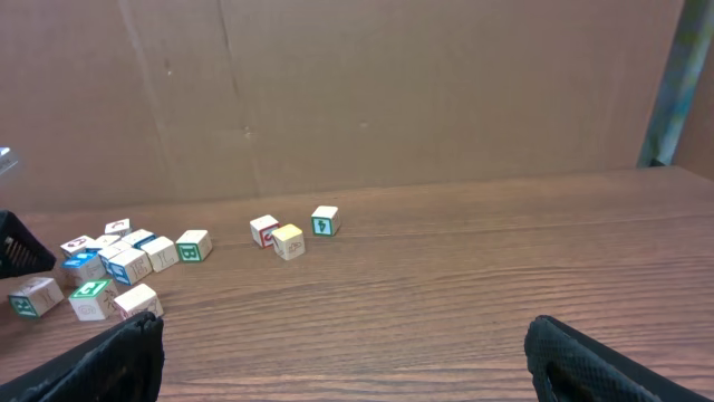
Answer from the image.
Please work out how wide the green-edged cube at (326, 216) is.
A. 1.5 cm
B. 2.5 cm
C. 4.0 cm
C.
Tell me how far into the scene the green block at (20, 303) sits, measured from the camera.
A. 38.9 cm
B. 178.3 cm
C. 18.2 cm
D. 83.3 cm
A.
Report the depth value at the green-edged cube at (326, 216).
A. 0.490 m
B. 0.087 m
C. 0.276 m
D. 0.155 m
A.
